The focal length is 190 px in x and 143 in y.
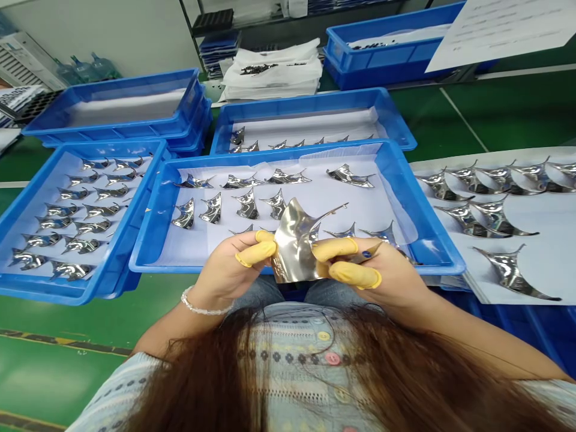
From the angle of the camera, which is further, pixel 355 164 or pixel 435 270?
pixel 355 164

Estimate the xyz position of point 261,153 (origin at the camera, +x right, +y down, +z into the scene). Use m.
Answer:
(-0.070, -0.207, 0.472)

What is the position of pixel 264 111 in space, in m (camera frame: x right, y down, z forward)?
(-0.093, -0.527, 0.713)

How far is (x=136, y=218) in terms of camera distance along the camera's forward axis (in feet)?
1.237

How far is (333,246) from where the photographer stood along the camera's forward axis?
17.6cm

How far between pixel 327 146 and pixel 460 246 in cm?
37.5

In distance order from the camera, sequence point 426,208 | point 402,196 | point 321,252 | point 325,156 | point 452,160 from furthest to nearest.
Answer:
point 452,160
point 325,156
point 402,196
point 426,208
point 321,252

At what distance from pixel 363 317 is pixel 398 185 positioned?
34.4 cm

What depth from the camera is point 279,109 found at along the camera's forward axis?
0.717 meters

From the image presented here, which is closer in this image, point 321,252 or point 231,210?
point 321,252

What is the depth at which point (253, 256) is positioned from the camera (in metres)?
0.170

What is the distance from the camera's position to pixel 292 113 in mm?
740

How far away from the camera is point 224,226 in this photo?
1.383 ft

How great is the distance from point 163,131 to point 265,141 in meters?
0.330

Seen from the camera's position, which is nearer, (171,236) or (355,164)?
(171,236)

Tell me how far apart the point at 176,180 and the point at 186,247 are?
267mm

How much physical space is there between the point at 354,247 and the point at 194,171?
18.95 inches

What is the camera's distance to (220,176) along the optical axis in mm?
492

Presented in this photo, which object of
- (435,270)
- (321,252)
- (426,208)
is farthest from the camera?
(426,208)

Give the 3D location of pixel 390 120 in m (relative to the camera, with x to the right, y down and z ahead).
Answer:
(0.294, -0.378, 0.654)

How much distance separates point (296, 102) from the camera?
2.306ft

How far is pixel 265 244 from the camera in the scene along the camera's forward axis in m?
0.173

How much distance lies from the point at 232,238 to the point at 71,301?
1.264ft
